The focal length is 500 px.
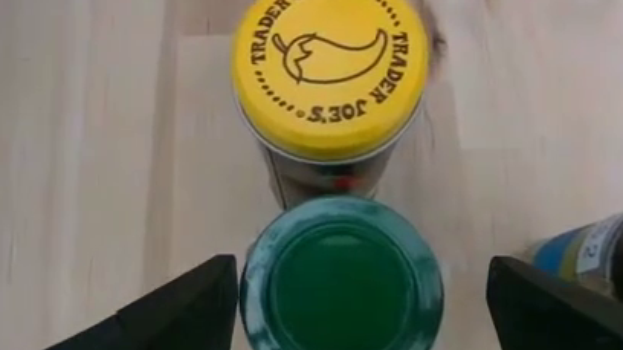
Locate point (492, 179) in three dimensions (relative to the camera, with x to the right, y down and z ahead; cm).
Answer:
(8.3, 0.2, 22.6)

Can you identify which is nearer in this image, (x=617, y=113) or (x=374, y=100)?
(x=374, y=100)

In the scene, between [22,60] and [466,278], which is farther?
[22,60]

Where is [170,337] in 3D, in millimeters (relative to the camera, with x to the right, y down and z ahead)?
(-20, 23, 69)

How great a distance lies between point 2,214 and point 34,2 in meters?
0.113

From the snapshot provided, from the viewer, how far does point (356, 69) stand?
11.8cm

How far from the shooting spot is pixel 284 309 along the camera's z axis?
0.104 m

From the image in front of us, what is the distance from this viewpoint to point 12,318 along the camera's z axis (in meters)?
0.208

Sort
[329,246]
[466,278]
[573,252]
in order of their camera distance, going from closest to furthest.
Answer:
[329,246] < [573,252] < [466,278]

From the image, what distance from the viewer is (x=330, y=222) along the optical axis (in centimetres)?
10.9

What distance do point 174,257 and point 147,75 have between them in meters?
0.091

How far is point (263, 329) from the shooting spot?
0.105m

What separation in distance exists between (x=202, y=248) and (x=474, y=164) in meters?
0.129

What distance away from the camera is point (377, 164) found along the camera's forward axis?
13.7 centimetres

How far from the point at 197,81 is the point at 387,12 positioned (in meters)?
0.140

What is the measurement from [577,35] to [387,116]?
0.182 meters

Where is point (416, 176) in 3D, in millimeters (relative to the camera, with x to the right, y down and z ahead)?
(48, 1, 226)

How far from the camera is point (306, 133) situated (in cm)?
11.6

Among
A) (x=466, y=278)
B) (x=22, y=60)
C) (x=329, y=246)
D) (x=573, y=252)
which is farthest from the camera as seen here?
(x=22, y=60)

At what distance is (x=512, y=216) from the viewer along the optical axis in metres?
0.221

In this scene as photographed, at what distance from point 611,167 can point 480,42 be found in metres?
0.085

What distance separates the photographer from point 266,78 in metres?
0.119

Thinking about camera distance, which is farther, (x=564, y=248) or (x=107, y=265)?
(x=107, y=265)
